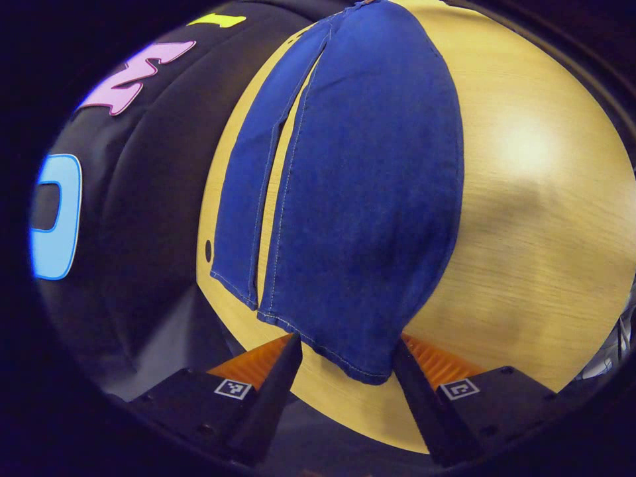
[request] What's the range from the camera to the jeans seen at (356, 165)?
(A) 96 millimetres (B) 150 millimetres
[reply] (B)
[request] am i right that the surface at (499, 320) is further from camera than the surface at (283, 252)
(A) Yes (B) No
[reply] (B)
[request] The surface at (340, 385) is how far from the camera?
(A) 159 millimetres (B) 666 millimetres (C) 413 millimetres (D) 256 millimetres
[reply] (A)
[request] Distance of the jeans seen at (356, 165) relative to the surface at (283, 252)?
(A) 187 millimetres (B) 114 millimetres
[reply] (B)
